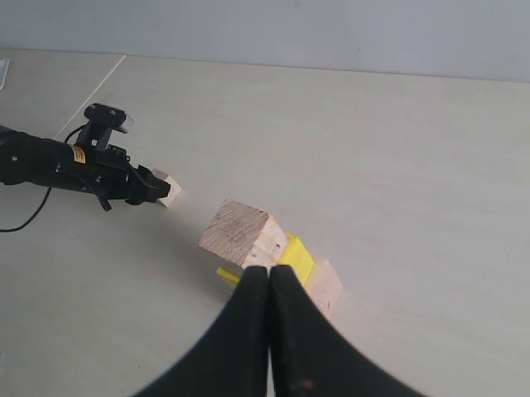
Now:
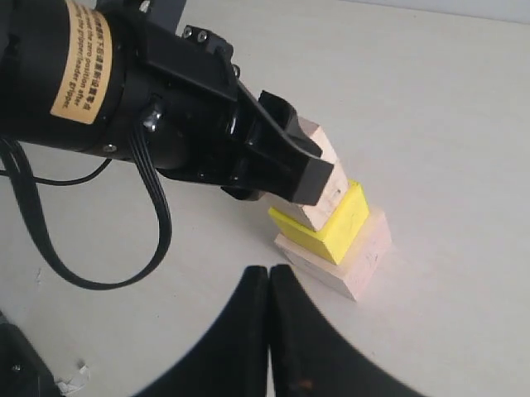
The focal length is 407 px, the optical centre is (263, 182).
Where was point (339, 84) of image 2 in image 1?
[286, 141]
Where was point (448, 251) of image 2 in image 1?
[395, 291]
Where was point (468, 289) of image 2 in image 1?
[416, 326]
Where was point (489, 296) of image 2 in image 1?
[436, 331]
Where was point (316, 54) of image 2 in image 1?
[263, 115]
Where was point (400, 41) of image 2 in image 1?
[336, 99]
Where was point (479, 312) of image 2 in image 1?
[427, 348]
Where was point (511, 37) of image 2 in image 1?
[431, 89]
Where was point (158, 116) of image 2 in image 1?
moved
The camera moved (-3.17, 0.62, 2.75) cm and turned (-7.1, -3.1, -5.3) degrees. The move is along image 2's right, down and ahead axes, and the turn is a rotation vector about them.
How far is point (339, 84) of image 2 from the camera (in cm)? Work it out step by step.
Match in image 1: (286, 141)
Lens distortion: small
Without the rotation = (286, 141) rotated by (7.1, 3.1, 5.3) degrees = (315, 92)
Parallax in x = 315 - 339 = -24 px
Pixels from centre = 315 - 263 = 52 px
Depth = (focal length * move right - pixels from centre * move ahead) / parallax = (407 * (-3.17) - 52 * 2.75) / (-24) = (-1290.19 - 143) / (-24) = -1433.19 / (-24) = 59.7 cm
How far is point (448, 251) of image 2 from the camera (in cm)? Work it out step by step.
Match in image 1: (395, 291)
Lens distortion: small
Without the rotation = (395, 291) rotated by (7.1, 3.1, 5.3) degrees = (408, 252)
Parallax in x = 408 - 448 = -40 px
Pixels from centre = 408 - 263 = 145 px
Depth = (focal length * move right - pixels from centre * move ahead) / parallax = (407 * (-3.17) - 145 * 2.75) / (-40) = (-1290.19 - 398.75) / (-40) = -1688.94 / (-40) = 42.2 cm
